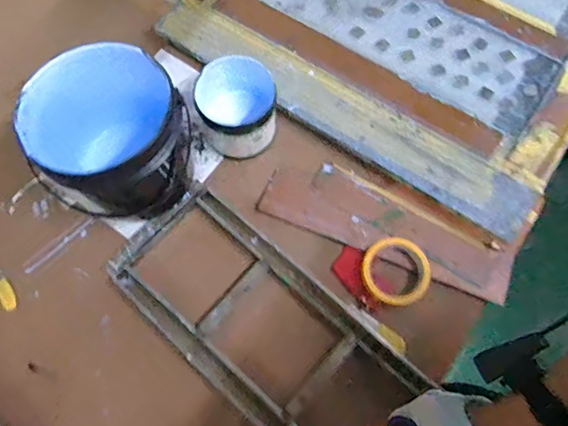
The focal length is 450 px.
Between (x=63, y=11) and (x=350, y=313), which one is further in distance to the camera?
(x=63, y=11)

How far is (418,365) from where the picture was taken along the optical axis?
0.637 m

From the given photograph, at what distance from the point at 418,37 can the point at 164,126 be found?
19.39 inches

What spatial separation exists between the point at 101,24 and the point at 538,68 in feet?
3.011

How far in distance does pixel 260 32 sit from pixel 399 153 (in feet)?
1.098

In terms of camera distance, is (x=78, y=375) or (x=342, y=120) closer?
(x=78, y=375)

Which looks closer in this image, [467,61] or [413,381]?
[413,381]

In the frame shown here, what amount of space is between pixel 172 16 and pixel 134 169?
378 mm

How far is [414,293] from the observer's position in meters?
0.660

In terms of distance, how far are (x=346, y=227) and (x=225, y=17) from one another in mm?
447

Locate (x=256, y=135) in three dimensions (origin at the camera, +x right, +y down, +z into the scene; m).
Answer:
(-0.042, -0.119, 0.694)

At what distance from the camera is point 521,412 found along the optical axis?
1.435ft

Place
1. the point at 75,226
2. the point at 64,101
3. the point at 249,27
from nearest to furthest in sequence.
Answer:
the point at 64,101, the point at 75,226, the point at 249,27

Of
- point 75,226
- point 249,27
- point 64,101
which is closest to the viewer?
point 64,101

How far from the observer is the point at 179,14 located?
2.737ft

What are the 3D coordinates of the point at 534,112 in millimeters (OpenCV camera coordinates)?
(415, -167, 745)

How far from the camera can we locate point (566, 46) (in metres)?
0.796

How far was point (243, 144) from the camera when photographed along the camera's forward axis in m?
0.697

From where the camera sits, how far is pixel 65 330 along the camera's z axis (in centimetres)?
66.7

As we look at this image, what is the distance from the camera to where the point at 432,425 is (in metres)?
0.473

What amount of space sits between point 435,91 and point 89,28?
796 mm

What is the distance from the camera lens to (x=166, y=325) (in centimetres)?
64.6

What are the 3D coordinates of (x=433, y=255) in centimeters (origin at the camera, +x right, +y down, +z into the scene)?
(23.1, 6.6, 69.3)
